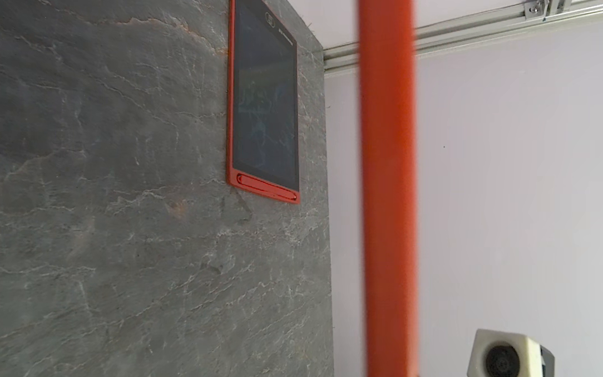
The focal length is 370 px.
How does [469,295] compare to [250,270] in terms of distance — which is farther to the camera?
[469,295]

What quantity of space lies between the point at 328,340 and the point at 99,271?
36.9 cm

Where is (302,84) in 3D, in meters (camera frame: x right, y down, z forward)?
(0.007, -0.143, 0.563)

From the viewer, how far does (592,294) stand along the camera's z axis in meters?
0.480

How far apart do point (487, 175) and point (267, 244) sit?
373mm

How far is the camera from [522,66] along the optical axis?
1.848 ft

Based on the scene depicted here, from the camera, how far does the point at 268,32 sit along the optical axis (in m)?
0.480

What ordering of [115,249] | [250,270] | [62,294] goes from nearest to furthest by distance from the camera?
[62,294] → [115,249] → [250,270]

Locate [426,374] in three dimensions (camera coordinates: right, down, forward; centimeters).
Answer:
(20.2, 28.0, 57.5)

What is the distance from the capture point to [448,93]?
615 mm

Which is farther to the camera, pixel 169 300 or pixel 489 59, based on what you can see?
pixel 489 59

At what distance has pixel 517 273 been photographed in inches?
20.90

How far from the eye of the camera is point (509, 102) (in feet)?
1.857

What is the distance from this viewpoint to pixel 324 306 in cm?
55.2

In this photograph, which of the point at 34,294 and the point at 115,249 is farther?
the point at 115,249

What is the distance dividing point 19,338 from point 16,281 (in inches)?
1.06

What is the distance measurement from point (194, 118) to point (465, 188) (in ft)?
1.417

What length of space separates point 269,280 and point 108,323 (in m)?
0.188

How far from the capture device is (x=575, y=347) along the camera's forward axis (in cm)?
48.3

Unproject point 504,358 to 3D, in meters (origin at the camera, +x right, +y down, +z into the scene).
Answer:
(0.104, 0.082, 0.176)

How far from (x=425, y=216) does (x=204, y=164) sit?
389 mm

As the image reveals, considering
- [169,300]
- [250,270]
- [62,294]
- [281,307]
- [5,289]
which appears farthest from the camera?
[281,307]

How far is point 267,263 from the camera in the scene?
0.434 meters
